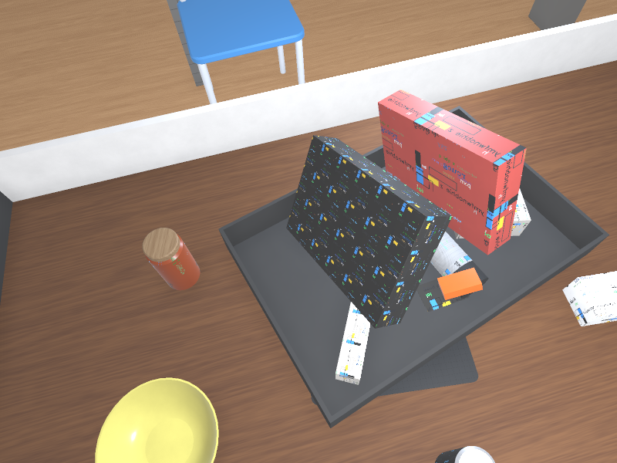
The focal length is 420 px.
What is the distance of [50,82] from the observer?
219.8 cm

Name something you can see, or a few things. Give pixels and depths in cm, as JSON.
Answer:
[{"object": "jar", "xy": [171, 258], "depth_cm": 72.0}, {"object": "box", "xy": [352, 347], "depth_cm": 69.8}, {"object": "block", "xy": [460, 283], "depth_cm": 71.7}]

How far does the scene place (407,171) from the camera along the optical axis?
2.644 feet

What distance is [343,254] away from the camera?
69.6 cm

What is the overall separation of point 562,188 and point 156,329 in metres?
0.89

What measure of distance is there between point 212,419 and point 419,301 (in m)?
0.41

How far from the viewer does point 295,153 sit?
98.7cm

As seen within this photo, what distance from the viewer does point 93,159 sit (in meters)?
0.91

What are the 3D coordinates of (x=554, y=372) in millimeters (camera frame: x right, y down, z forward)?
(419, 240, 710)

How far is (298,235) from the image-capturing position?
80.8 centimetres

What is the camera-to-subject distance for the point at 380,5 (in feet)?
7.89

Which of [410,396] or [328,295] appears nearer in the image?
[410,396]

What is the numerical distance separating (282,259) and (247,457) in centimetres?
35.5

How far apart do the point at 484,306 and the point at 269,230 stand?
1.463 ft

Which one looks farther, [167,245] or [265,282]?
[265,282]

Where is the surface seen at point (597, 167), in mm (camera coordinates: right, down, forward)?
(641, -141, 924)

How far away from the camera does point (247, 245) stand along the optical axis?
2.827 feet

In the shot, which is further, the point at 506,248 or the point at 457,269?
the point at 506,248
